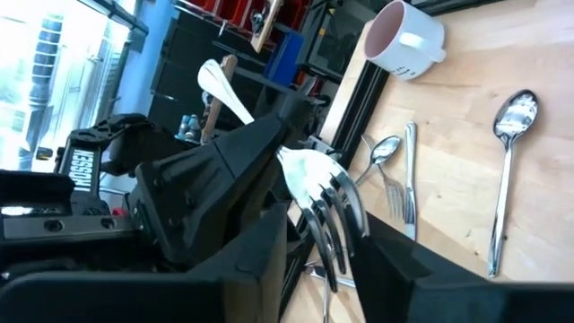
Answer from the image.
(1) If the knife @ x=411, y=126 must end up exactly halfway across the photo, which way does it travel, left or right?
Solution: left
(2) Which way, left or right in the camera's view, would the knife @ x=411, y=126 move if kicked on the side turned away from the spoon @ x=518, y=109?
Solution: right
